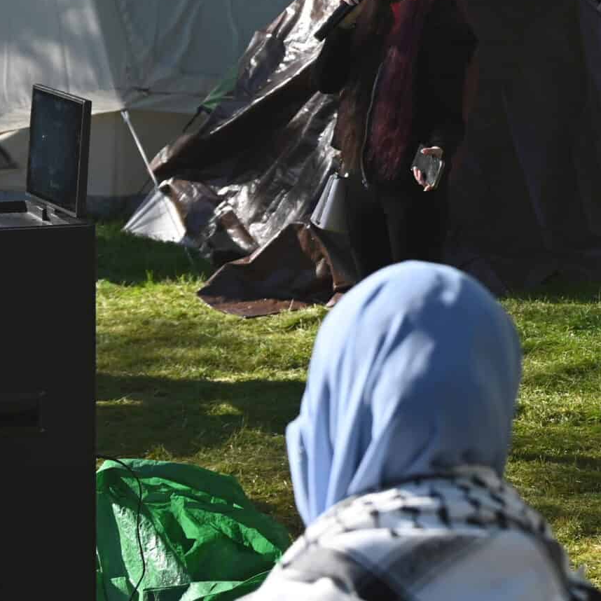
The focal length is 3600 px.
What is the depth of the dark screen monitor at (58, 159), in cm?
852.3
